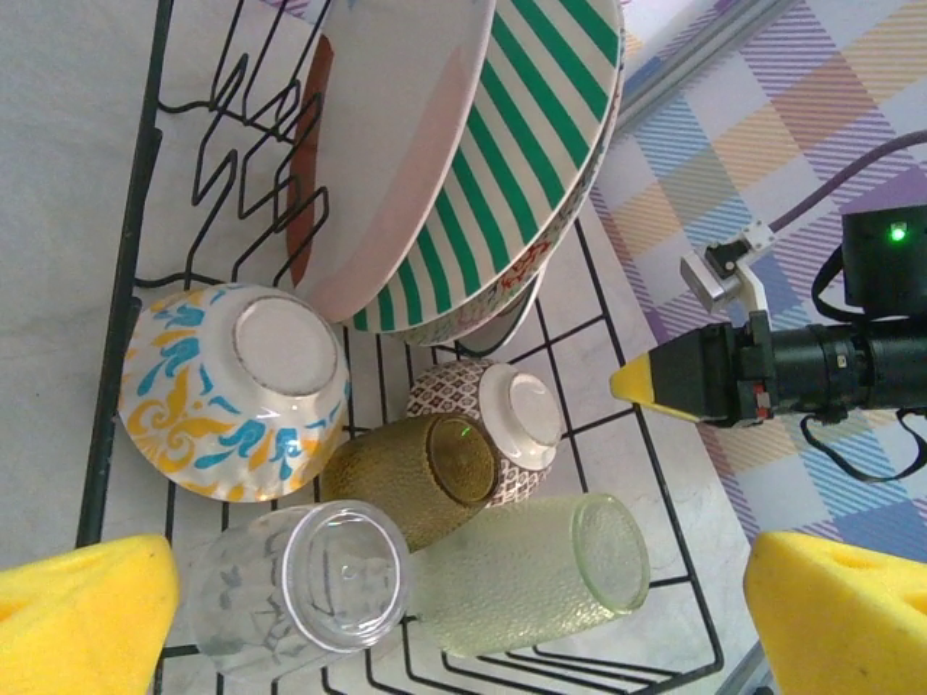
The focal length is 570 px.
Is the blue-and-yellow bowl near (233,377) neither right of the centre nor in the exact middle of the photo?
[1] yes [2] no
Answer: [1]
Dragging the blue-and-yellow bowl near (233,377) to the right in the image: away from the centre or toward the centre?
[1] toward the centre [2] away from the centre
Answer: [1]
